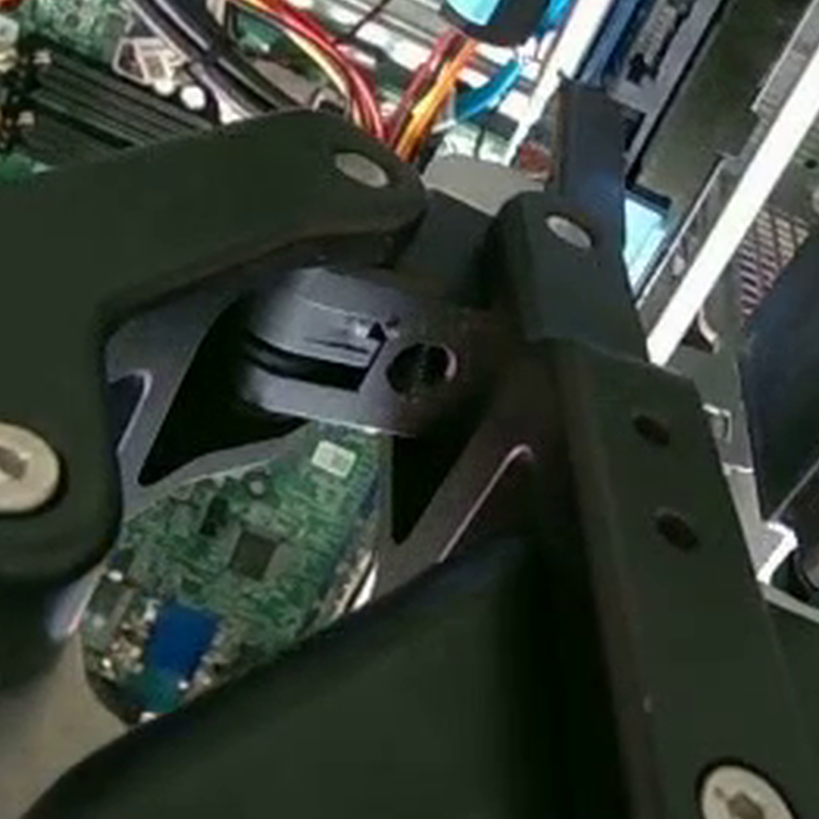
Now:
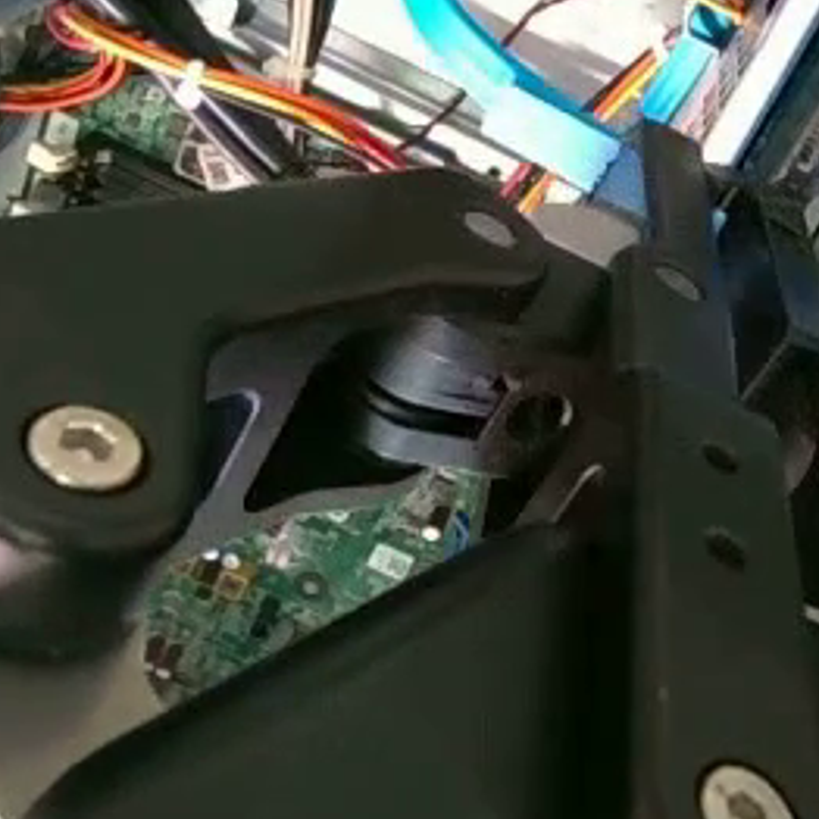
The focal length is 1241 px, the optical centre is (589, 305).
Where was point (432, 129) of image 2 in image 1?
[363, 29]
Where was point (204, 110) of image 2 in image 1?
out of view
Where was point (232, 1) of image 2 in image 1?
out of view
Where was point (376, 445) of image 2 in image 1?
moved
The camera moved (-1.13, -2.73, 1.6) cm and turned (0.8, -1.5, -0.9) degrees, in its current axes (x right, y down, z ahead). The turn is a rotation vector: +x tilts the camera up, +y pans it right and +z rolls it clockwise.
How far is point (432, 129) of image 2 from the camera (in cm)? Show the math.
Match in image 1: (363, 29)
Lens distortion: small
With the camera's turn undone = (363, 29) rotated by (-0.8, 1.5, 0.9) degrees = (401, 45)
Parallax in y = 45 − 129 = -84 px
Pixels from centre = 45 − 305 = -260 px
Depth = (focal length × move down − pixels from centre × move ahead) ÷ parallax = (1241 × (-2.73) − (-260) × 1.6) ÷ (-84) = (-3387.93 − (-416)) ÷ (-84) = -2971.93 ÷ (-84) = 35.4 cm
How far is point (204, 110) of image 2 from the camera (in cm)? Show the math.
Match in image 1: out of view, so can't triangulate
Depth by eye ≈ 26.2 cm
